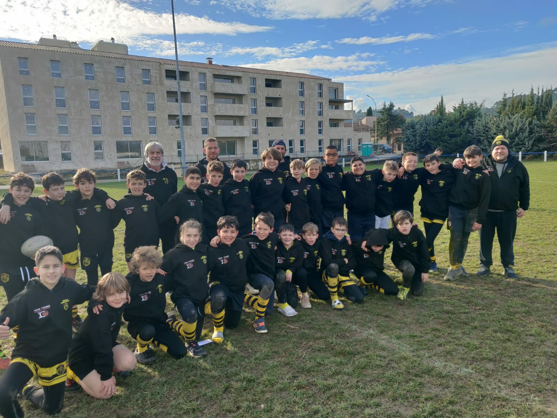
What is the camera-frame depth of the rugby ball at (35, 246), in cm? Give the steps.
Edge pixels: (23, 254), (47, 236)
Real size across the line of sight ≈ 33.0 cm
Apparent size = sqrt((47 - 23)^2 + (254 - 236)^2) = 30 px
Focal length ≈ 360 px
Depth = focal length * real size / apparent size = 360 * 33.0 / 30 = 396.0 cm
